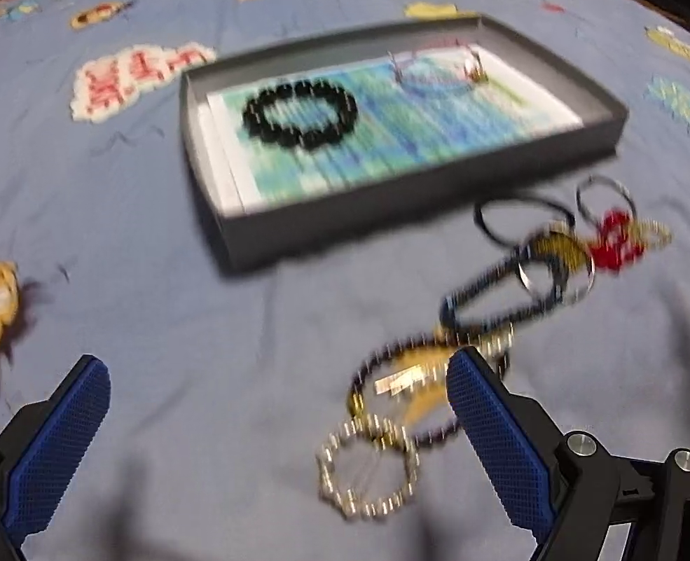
- Of the grey tray located at (419,202) and the point at (222,319), which lies nearer to the camera?
- The point at (222,319)
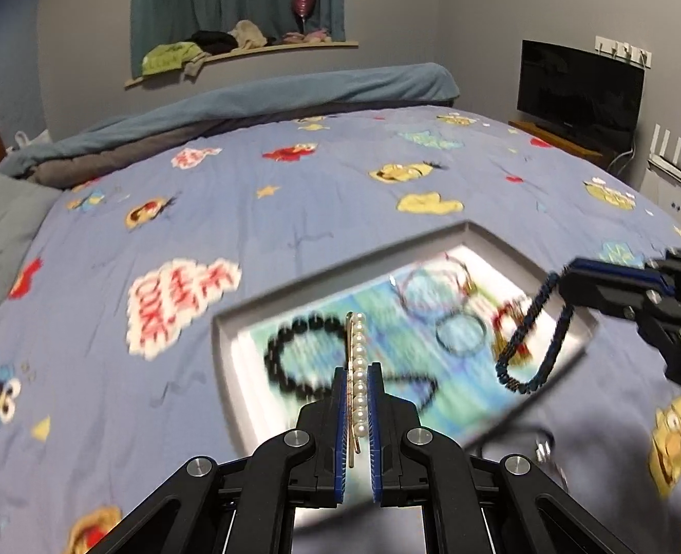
- Of the point at (220,506) and the pearl hair clip located at (357,355), which lies nearer to the camera?
- The point at (220,506)
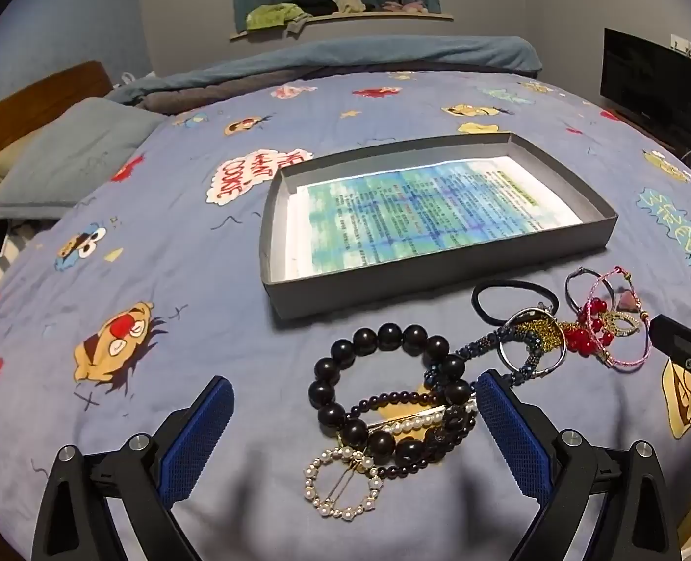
- Of the shallow grey box located at (277,228) and the pearl hair clip located at (341,483), which lies nearer to the camera?
- The pearl hair clip
